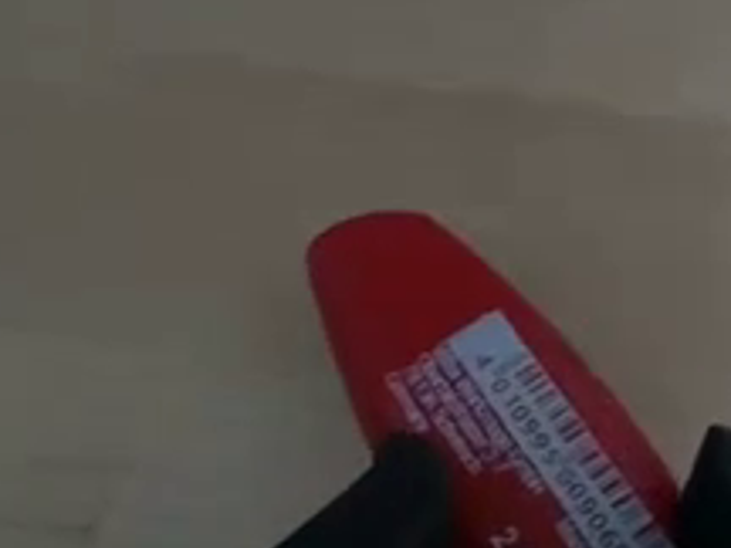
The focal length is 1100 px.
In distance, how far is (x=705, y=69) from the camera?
140mm

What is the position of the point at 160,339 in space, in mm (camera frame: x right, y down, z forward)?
(-24, 8, 133)

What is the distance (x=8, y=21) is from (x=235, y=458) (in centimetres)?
7.2

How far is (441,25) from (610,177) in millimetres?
32

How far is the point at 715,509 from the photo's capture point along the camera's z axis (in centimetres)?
9.3

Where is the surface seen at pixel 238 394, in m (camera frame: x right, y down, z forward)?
(-0.014, 0.014, 0.128)

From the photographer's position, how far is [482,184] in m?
0.14

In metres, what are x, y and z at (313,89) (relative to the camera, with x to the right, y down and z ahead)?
(-0.006, -0.024, 0.145)

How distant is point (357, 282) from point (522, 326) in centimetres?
1.8

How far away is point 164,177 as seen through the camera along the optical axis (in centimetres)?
14.2

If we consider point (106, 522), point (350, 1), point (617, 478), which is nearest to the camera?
point (617, 478)

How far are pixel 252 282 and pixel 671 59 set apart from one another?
0.200 feet

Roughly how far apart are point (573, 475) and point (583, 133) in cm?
5.2

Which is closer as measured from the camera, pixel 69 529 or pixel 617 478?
pixel 617 478

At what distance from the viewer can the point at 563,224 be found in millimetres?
132

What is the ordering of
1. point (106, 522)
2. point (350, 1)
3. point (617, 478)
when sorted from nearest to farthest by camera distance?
1. point (617, 478)
2. point (106, 522)
3. point (350, 1)

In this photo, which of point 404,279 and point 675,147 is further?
point 675,147

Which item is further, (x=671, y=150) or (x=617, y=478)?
(x=671, y=150)

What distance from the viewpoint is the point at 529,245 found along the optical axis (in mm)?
132

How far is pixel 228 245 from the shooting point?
0.450 feet

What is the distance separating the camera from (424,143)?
0.459 ft

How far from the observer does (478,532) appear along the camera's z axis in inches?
3.91

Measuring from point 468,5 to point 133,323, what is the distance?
61mm
